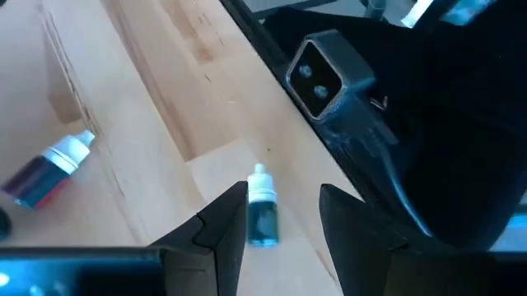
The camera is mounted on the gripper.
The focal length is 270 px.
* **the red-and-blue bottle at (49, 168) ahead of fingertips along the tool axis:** 35 millimeters
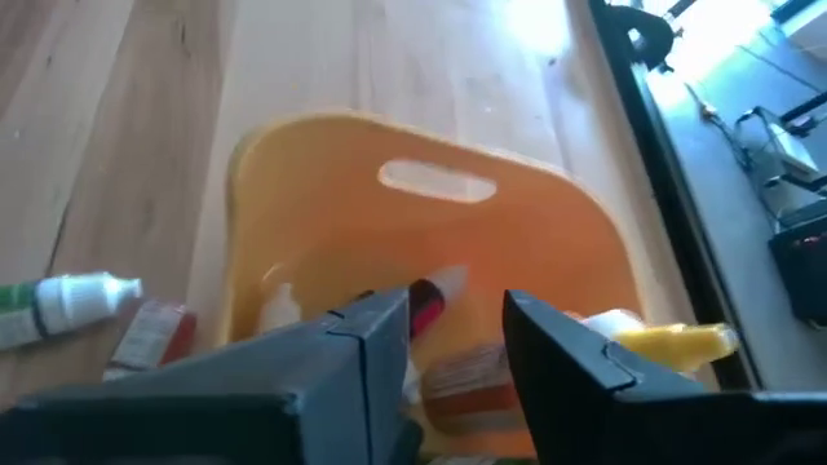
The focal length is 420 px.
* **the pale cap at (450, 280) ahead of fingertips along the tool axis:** 79 millimeters
